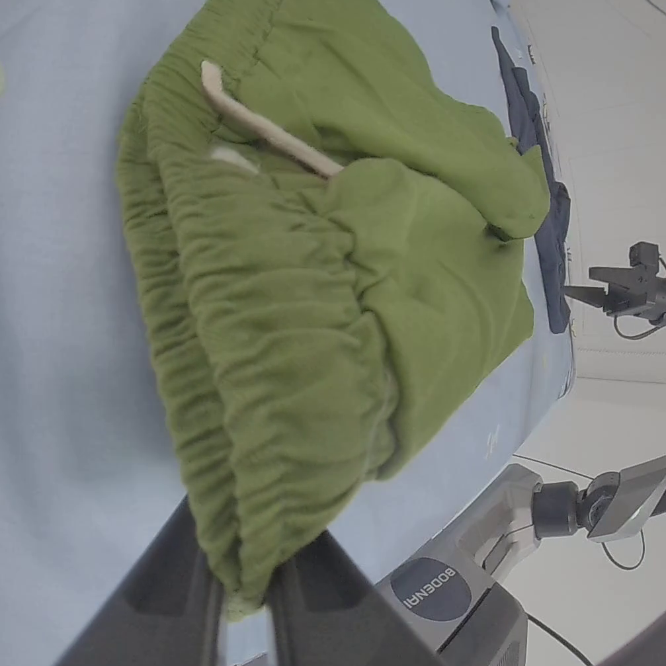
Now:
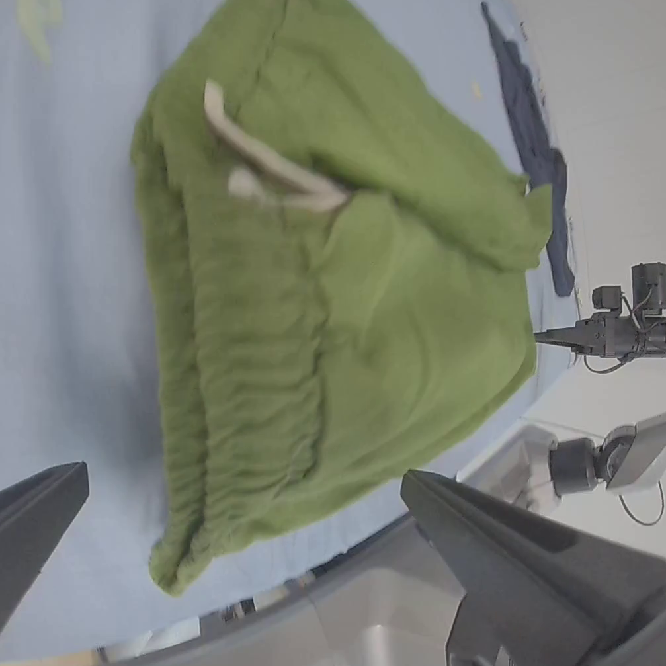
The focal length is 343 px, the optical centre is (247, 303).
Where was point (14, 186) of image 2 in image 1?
out of view
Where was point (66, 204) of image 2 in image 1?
[12, 338]
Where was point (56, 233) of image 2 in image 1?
[3, 371]
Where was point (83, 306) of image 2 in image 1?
[40, 446]
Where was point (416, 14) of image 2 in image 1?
[427, 44]
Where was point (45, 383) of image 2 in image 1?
[9, 521]
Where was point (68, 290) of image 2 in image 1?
[22, 432]
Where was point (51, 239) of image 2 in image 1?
out of view
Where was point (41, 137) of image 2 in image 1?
out of view
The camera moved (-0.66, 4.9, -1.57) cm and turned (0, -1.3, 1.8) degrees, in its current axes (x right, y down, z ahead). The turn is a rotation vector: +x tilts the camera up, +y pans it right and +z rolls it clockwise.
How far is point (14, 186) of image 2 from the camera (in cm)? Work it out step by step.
Match in image 1: out of view, so can't triangulate
Estimated depth ≈ 10.3 cm
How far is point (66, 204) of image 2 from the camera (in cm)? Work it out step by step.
Match in image 1: (12, 338)
Lens distortion: too large to triangulate
Estimated depth ≈ 11.3 cm
